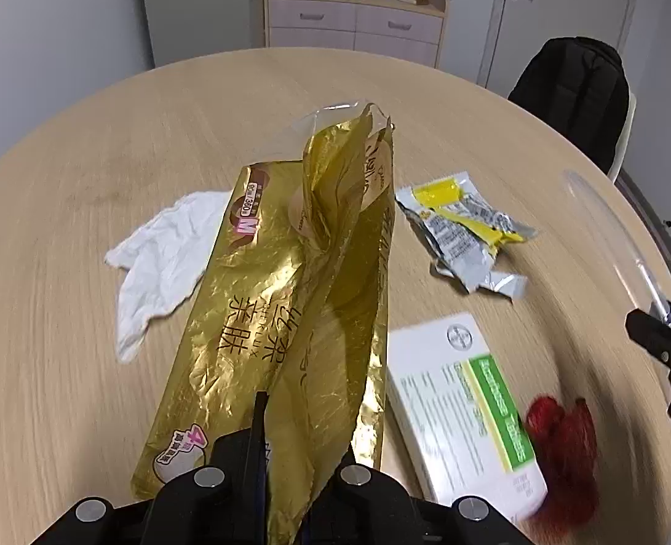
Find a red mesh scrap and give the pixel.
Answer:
(566,465)

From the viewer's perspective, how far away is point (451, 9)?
5.504ft

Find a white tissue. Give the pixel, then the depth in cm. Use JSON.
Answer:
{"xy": [165, 261], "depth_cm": 21.4}

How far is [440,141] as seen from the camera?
0.38 meters

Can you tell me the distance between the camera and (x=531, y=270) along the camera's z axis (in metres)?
0.26

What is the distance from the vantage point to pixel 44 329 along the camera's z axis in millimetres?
189

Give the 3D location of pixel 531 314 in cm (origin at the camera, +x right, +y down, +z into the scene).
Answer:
(13.6, 2.5, 23.6)

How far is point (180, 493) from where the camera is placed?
0.06 meters

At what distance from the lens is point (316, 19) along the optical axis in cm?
138.4

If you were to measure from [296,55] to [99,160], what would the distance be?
0.37 meters

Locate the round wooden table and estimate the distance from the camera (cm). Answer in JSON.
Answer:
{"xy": [37, 342], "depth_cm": 18.2}

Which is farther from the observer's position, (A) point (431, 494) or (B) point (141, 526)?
(A) point (431, 494)

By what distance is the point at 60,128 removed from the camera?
373 millimetres

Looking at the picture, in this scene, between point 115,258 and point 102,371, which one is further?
point 115,258

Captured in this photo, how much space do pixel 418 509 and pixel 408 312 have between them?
0.541 ft

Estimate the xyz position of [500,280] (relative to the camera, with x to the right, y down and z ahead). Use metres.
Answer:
(0.111, 0.003, 0.236)

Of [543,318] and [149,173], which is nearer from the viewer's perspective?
[543,318]

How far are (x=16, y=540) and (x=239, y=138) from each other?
0.37m

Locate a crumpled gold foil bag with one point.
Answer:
[301, 305]

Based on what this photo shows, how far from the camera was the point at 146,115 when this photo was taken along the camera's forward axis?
1.254 ft

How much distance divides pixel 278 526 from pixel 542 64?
1.15 metres
